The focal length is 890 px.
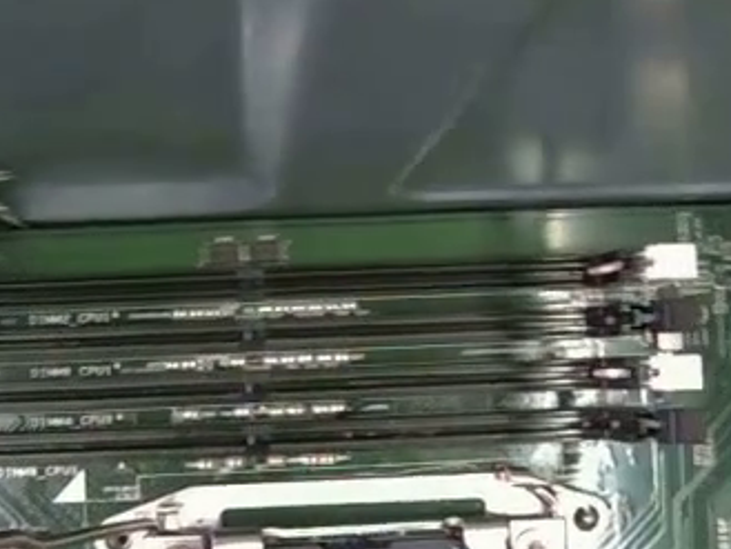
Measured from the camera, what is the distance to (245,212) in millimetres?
177

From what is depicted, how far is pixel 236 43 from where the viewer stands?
97mm

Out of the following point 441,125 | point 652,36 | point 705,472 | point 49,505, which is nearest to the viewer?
point 652,36

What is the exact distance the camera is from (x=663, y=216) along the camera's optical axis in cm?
19.0

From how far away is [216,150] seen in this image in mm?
140

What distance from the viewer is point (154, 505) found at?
0.17m

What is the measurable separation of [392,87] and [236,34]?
0.02 m

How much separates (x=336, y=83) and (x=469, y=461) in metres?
0.09

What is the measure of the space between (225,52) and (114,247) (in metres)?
0.08

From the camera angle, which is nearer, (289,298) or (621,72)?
(621,72)

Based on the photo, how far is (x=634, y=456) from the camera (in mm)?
185

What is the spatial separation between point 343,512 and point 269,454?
0.061 ft

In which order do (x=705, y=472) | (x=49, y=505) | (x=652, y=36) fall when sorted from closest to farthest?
1. (x=652, y=36)
2. (x=49, y=505)
3. (x=705, y=472)

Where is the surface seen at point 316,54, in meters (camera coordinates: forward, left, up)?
(0.100, 0.006, 0.024)

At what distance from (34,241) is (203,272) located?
34mm

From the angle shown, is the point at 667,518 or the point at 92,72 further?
the point at 667,518

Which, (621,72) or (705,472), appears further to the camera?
(705,472)

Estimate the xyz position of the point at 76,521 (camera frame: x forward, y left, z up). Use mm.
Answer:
(167, 57, -49)

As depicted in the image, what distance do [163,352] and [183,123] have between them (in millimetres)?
61

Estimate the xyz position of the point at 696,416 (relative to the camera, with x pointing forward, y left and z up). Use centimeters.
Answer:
(16.7, -6.0, -2.6)

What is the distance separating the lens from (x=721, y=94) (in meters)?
0.12

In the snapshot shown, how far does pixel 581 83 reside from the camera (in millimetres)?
113

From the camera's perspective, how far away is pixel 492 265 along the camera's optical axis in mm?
182
